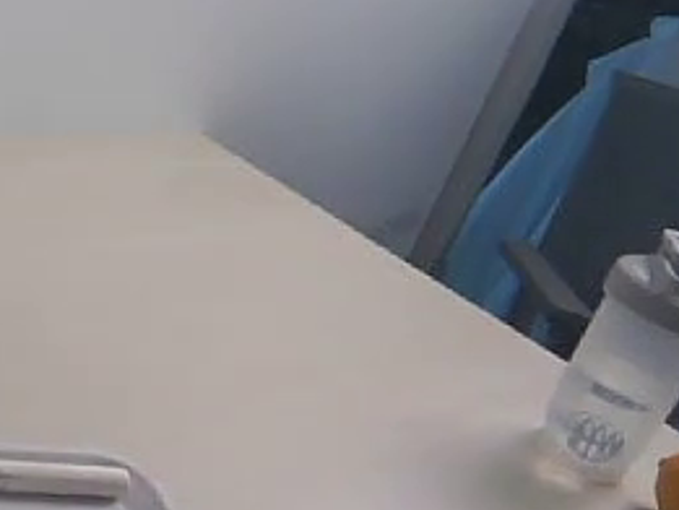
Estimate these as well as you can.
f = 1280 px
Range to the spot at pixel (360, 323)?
0.91 metres from the camera.
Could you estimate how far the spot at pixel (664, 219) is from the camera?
Its depth is about 1.71 metres.
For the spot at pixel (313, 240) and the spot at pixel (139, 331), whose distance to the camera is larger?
It would be the spot at pixel (313, 240).
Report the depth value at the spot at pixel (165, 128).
That's 1.13 metres.
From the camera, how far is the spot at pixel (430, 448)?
0.78 metres or so.
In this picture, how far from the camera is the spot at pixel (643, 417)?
0.82 metres from the camera.
